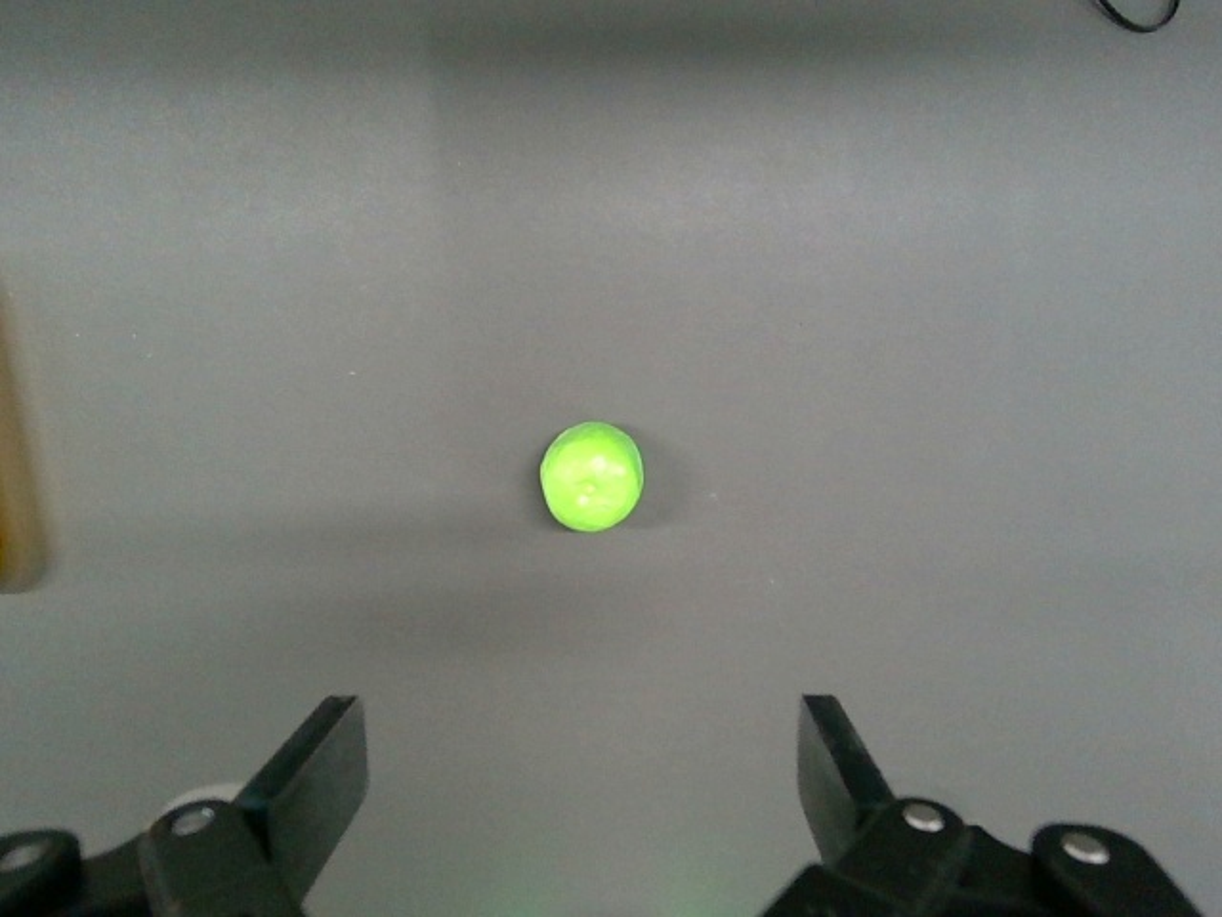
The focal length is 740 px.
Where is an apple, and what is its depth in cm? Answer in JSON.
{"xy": [594, 474], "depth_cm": 51.3}
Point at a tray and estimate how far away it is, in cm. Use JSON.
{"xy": [18, 459], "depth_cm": 57.6}
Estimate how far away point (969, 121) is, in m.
0.524
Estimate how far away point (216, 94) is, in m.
0.519
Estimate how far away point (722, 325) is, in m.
0.554
